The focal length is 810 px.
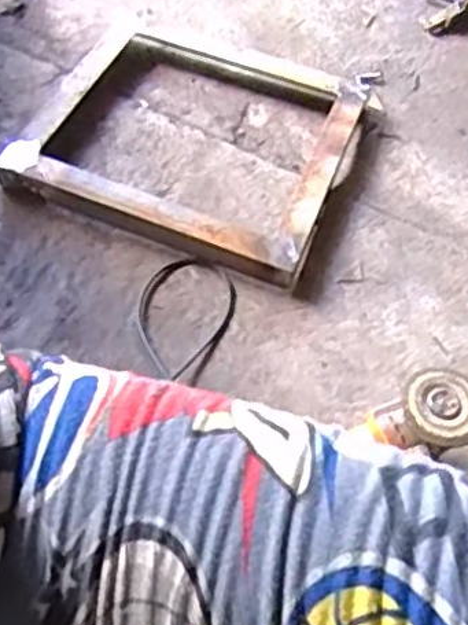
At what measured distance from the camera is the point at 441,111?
119.6 centimetres

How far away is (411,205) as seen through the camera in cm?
109.4

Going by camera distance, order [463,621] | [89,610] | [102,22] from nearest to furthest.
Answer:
[463,621] → [89,610] → [102,22]

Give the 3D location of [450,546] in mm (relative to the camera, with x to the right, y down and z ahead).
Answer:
(49, 51, 191)

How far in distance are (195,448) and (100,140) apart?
3.085 ft

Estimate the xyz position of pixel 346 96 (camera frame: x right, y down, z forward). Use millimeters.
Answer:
(160, -305, 1121)

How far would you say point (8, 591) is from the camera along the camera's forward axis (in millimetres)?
218

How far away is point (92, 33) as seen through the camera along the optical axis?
122.8 cm

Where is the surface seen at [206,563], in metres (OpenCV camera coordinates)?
(-0.006, 0.058, 0.200)

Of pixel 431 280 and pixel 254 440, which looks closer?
pixel 254 440

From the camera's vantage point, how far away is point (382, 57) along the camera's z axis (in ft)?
4.084

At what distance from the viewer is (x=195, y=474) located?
8.22 inches

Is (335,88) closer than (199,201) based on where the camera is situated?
No

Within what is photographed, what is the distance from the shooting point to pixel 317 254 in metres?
1.016

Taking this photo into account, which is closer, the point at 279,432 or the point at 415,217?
the point at 279,432

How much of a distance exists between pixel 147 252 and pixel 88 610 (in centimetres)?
81.9

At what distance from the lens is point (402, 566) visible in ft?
0.624

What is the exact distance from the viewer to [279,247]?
97.1 centimetres

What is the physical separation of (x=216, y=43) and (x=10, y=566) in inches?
44.23

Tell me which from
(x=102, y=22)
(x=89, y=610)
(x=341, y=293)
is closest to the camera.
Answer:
(x=89, y=610)

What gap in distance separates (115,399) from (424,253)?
869 mm

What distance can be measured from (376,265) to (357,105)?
0.832 feet

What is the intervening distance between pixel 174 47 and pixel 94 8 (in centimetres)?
16.8
